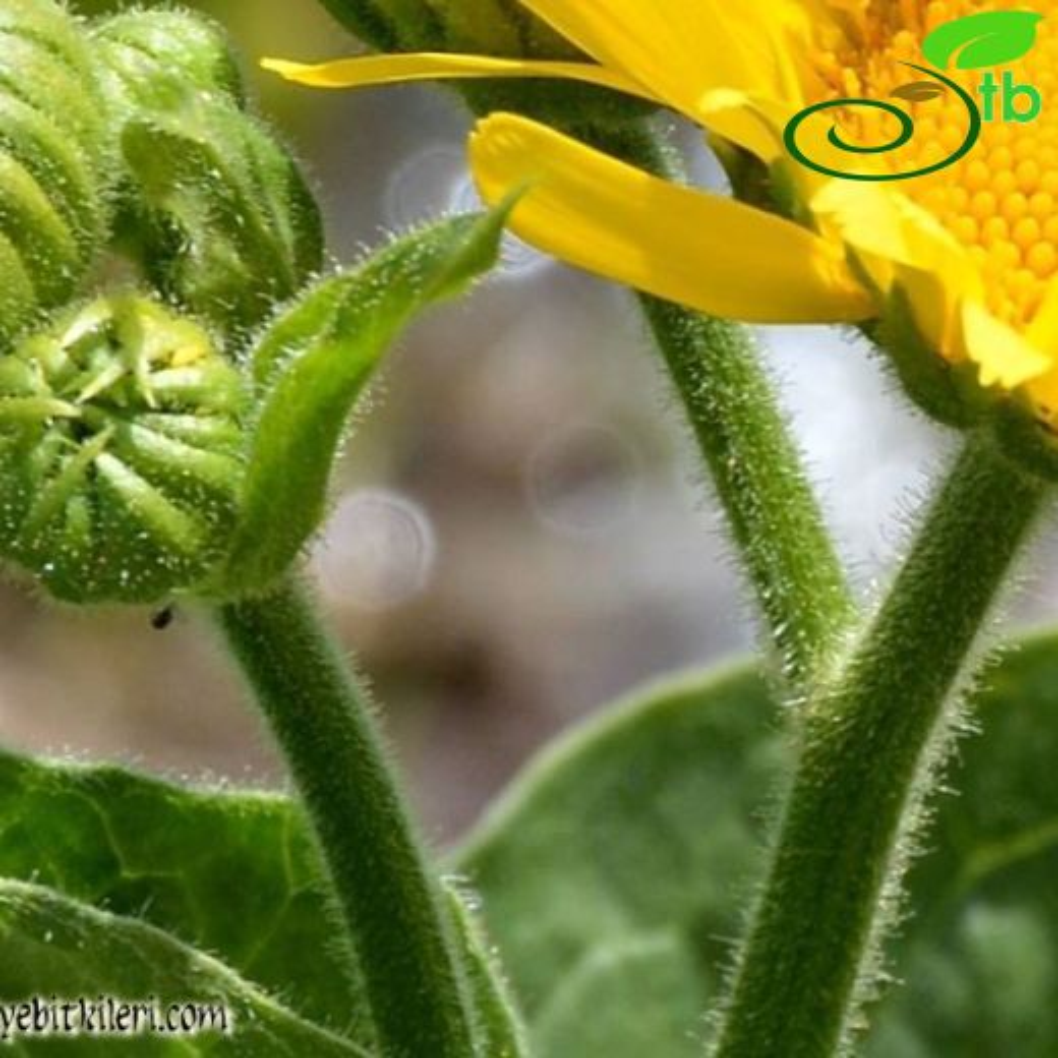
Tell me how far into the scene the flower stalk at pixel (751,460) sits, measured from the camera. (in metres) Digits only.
0.154
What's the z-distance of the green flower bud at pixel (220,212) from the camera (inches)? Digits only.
5.8
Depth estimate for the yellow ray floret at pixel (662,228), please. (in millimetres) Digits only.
139
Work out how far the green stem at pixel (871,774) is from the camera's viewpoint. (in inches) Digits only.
5.7
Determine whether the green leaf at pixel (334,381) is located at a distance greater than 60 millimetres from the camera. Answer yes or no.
Yes.
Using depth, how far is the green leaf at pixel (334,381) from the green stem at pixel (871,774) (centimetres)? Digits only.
2.4
